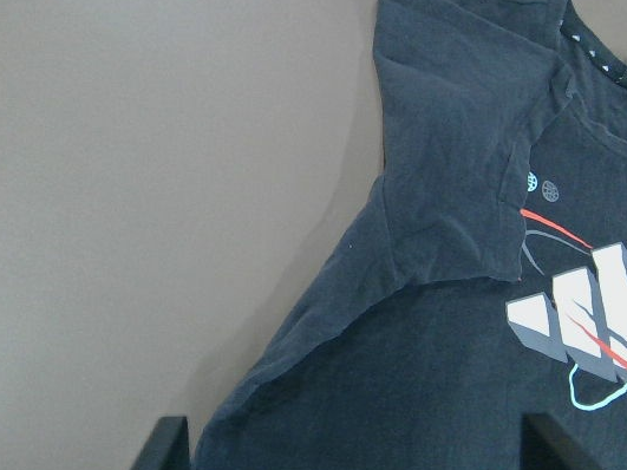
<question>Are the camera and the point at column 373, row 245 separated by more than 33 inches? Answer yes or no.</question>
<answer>no</answer>
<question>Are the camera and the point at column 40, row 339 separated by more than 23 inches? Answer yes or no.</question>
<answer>no</answer>
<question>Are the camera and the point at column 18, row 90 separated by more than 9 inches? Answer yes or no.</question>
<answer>yes</answer>
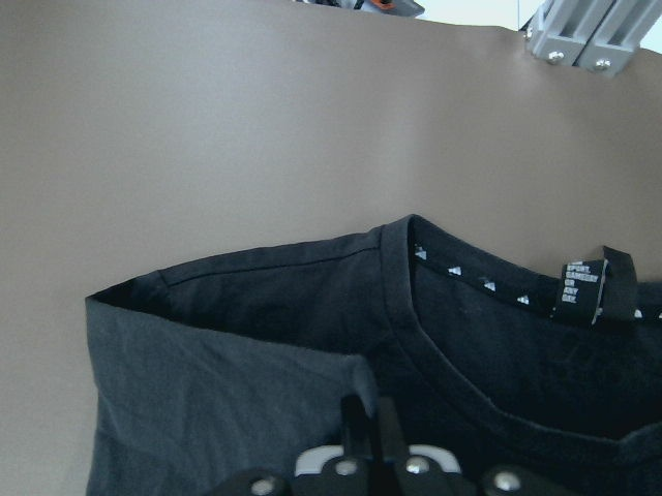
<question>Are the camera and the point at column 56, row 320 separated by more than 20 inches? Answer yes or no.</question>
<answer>no</answer>
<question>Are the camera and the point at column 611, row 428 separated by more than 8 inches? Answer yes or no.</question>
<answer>yes</answer>
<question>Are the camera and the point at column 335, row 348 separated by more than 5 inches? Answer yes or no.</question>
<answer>yes</answer>
